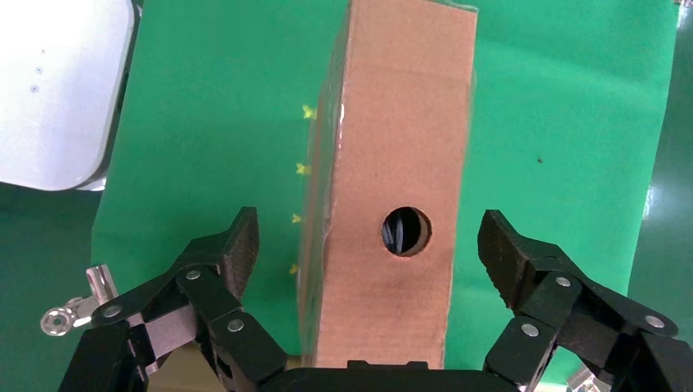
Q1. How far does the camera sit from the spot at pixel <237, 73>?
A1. 36.1 cm

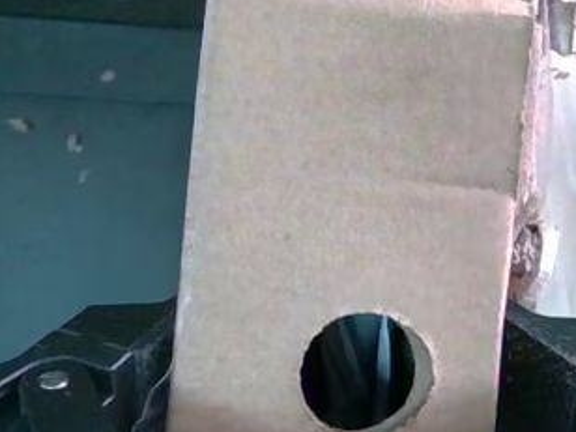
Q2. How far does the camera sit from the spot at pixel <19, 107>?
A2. 41.0 cm

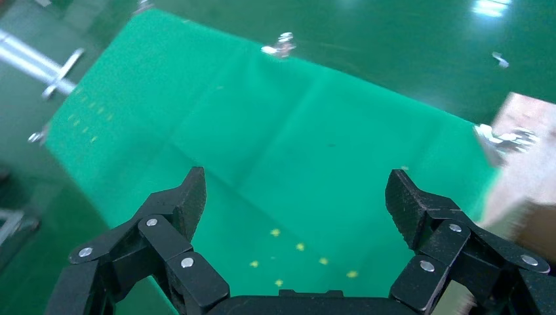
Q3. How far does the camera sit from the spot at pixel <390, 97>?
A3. 50.4 cm

